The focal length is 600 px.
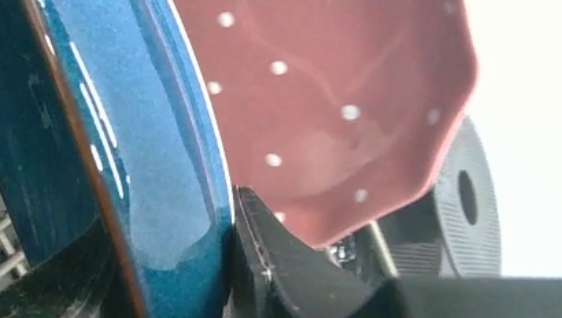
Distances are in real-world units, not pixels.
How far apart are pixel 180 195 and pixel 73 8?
35mm

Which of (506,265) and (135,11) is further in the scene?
(506,265)

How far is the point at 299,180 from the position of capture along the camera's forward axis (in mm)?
261

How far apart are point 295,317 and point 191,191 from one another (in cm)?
4.2

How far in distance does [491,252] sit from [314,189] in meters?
0.434

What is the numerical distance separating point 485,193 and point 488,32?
7.00 inches

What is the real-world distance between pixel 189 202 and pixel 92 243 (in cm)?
1.8

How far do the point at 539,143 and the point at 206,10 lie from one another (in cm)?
53.3

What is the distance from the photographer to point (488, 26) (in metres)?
0.582

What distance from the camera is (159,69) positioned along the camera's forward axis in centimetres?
9.7

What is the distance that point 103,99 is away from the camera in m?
0.086

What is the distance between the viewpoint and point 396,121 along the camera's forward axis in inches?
8.97

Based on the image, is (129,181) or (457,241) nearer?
(129,181)

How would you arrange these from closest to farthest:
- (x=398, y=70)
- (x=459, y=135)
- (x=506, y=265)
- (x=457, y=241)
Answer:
(x=398, y=70)
(x=457, y=241)
(x=459, y=135)
(x=506, y=265)

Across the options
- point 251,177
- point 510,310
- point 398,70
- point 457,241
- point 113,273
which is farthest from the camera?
point 457,241

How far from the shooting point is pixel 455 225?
0.563 metres

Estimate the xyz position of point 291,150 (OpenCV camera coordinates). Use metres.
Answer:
(0.003, -0.004, 0.257)

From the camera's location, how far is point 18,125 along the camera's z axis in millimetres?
139

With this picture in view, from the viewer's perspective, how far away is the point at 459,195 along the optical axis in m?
0.593

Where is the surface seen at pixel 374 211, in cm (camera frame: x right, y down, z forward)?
(3.6, 2.0, 24.3)

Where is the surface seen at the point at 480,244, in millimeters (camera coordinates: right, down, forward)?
(189, 81, 611)

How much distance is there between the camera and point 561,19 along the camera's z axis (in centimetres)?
56.0

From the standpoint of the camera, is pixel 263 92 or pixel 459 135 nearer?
pixel 263 92
